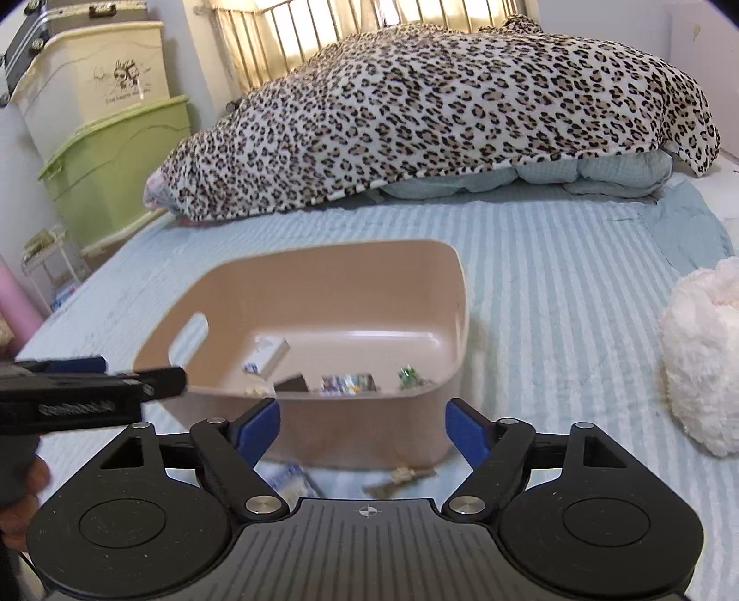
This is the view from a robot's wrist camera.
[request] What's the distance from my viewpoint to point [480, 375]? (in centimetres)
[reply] 32.6 centimetres
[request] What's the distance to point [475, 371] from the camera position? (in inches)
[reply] 13.0 inches
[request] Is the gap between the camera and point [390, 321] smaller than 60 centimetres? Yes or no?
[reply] yes
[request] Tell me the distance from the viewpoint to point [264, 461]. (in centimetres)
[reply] 29.8 centimetres
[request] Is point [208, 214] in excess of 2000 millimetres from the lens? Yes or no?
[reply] no
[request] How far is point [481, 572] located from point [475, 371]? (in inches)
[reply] 12.0 inches
